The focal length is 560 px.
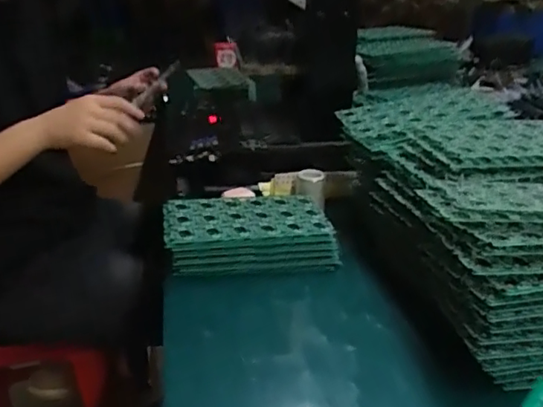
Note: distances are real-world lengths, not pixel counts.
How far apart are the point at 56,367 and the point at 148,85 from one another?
2.249 feet

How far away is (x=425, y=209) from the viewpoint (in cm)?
60.1

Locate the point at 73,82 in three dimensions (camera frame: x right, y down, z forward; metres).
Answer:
(-0.592, -0.363, 1.676)

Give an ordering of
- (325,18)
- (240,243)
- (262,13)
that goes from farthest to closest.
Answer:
(262,13) > (325,18) > (240,243)

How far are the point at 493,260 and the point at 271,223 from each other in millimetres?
304

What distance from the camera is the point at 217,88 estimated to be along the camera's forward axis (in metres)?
1.283

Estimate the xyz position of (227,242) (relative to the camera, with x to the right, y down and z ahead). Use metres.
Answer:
(-0.054, 0.048, 0.684)

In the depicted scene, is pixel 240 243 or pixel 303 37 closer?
pixel 240 243

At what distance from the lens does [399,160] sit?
0.676 m

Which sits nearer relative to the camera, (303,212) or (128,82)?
(303,212)

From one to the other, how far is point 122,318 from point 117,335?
39mm

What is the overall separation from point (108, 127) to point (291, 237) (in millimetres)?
321

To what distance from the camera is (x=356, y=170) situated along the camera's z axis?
2.938 feet

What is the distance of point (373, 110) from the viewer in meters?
0.802

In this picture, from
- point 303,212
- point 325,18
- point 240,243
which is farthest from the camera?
point 325,18

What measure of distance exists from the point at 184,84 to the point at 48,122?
718mm

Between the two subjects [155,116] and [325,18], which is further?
[155,116]

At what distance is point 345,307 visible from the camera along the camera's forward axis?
61.9cm

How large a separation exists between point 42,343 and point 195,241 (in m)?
0.475

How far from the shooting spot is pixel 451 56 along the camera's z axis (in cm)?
121.0

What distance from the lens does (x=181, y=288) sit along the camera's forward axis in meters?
0.672

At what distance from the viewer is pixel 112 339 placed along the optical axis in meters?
0.991

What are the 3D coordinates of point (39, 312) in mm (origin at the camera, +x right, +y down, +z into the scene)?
(-384, 181, 930)
